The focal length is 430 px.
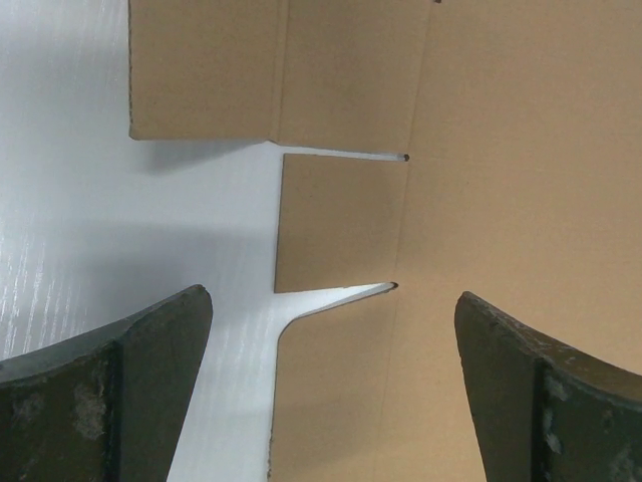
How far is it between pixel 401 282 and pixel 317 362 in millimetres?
54

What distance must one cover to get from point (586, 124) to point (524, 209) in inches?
2.50

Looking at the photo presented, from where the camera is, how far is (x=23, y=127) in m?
0.120

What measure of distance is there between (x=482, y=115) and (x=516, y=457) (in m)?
0.158

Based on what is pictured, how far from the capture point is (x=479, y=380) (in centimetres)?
11.6

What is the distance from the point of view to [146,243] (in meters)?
0.145

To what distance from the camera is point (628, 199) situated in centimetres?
26.9

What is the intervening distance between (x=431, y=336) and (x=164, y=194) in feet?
0.504

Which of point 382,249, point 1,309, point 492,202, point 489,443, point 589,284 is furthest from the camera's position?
point 589,284

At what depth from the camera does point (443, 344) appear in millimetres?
234

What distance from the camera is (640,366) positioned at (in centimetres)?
30.8

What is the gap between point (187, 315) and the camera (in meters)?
0.130

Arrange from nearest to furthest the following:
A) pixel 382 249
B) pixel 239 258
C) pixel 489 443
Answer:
pixel 489 443
pixel 239 258
pixel 382 249

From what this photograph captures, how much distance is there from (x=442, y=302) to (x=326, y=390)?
76 mm

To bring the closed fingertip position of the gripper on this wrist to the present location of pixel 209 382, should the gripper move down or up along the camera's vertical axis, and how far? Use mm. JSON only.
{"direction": "down", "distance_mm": 36}

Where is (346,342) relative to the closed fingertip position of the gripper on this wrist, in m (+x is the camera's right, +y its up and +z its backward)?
(0.008, -0.028, -0.049)

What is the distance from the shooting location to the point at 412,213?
19.7 centimetres

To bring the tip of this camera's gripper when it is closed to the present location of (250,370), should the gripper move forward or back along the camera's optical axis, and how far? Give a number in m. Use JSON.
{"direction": "forward", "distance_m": 0.028}

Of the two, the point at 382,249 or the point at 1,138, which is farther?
the point at 382,249

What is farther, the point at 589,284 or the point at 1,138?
the point at 589,284

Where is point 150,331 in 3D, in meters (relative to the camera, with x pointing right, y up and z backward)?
(-0.041, -0.022, -0.107)

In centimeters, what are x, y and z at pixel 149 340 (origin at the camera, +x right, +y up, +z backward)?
(-4.1, -2.4, -10.7)

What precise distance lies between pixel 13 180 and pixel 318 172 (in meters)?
0.095

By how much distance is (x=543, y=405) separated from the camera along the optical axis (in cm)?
7.8

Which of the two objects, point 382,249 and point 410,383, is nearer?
point 382,249

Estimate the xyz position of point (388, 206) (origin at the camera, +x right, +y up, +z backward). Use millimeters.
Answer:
(30, 15, -189)

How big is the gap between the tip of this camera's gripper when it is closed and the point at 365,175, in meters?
0.056
